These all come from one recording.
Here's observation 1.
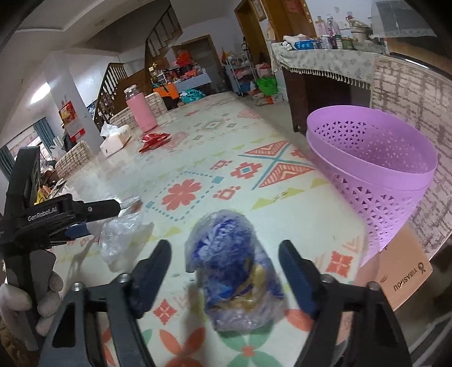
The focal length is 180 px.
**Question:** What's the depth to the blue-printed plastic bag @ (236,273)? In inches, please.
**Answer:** 3.2 inches.

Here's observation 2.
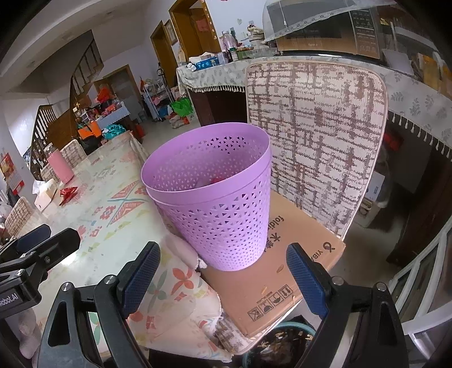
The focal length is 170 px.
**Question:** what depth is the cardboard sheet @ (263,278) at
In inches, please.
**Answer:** 13.2 inches.

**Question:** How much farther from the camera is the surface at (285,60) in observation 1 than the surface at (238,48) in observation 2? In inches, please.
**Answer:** 16.1 inches.

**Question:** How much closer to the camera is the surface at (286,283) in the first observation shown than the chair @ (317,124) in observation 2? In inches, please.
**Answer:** 9.8 inches.

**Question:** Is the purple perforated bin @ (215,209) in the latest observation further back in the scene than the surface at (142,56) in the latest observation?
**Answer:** Nope.

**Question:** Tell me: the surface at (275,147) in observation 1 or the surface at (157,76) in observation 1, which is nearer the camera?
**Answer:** The surface at (275,147) in observation 1.

